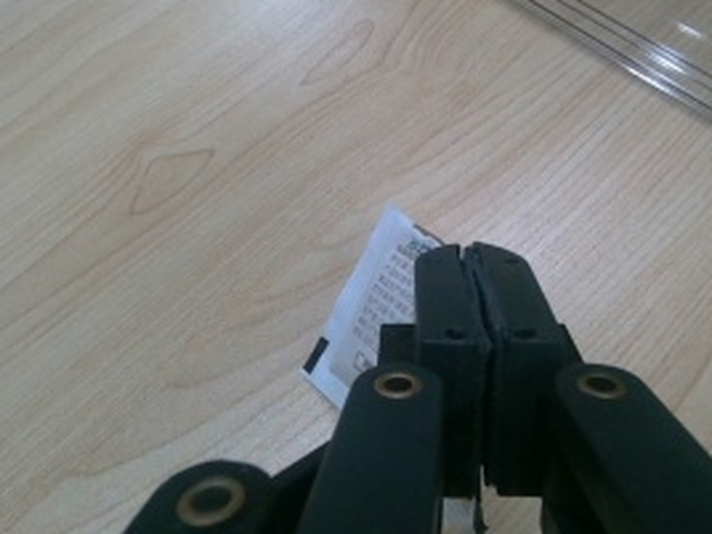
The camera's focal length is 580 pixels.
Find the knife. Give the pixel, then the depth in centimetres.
This photo doesn't show any knife.

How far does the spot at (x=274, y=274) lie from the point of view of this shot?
That's 16.6 centimetres.

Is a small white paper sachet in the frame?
yes

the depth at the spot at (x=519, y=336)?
The depth is 8.1 centimetres.

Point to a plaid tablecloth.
I can't tell, because I don't see any plaid tablecloth.

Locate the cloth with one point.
This photo doesn't show any cloth.

